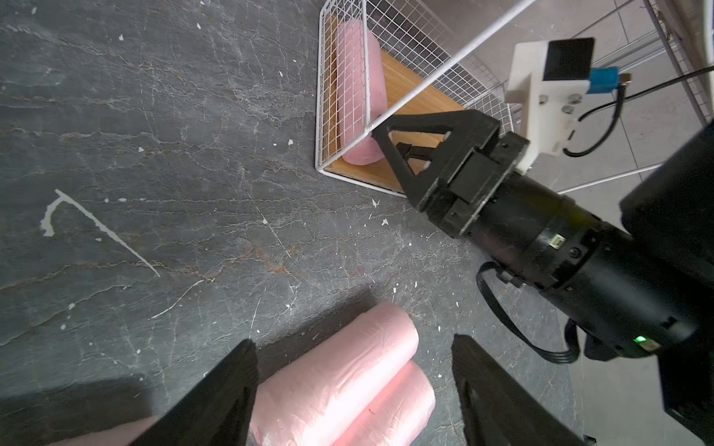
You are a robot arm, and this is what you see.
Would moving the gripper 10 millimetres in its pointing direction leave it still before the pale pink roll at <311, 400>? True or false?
true
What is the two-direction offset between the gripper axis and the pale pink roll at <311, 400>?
I'd say 28 millimetres to the left and 81 millimetres down.
